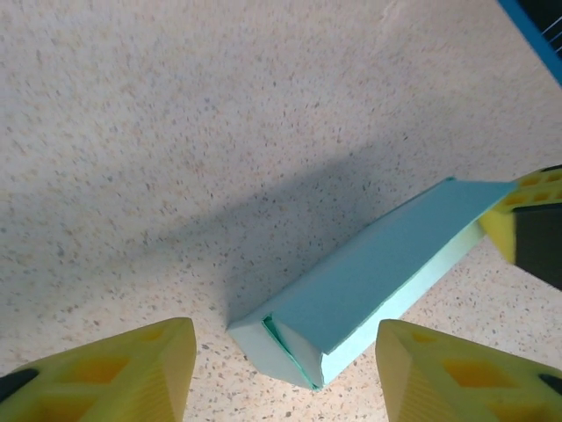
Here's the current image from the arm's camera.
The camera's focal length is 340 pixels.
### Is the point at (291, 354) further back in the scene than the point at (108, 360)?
Yes.

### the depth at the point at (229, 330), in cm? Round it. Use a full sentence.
Seen from the camera, the point at (229, 330) lies at a depth of 24 centimetres.

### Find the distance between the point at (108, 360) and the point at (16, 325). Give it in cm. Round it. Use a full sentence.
The point at (108, 360) and the point at (16, 325) sit about 19 centimetres from each other.

